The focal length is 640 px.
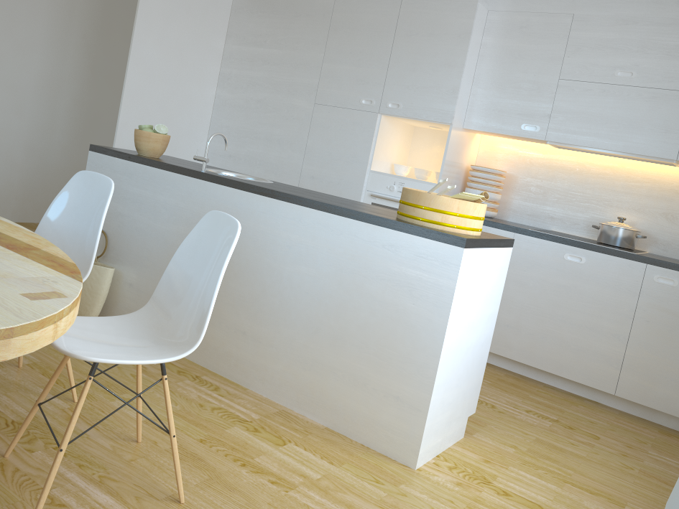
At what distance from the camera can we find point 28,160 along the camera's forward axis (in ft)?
18.8

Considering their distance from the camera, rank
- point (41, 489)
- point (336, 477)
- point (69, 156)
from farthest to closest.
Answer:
point (69, 156), point (336, 477), point (41, 489)

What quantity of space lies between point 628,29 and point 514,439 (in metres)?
2.65

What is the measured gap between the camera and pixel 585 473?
2.91 m

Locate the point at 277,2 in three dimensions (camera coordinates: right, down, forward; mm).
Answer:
(-519, -2116, 5208)

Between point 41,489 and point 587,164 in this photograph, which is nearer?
point 41,489

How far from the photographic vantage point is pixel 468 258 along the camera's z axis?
8.28 ft

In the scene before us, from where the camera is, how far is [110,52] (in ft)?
20.1

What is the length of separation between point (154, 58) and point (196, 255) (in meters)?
3.34

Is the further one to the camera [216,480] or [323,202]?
[323,202]

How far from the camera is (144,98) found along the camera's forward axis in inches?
196

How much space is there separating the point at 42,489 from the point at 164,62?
398 centimetres

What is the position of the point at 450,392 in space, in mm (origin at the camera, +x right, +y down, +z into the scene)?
(469, 579, 2730)

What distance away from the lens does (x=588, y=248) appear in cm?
393

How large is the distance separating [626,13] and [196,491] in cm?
373

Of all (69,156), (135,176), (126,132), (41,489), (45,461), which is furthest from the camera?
(69,156)

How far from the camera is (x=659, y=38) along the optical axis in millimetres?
3862

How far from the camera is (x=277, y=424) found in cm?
275

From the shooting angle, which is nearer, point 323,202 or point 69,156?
point 323,202

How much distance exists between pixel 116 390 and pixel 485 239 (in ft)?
5.53

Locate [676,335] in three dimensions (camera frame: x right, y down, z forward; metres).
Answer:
(1.92, 0.46, 3.69)

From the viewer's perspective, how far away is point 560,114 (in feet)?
13.8

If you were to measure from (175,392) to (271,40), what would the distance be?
3397mm
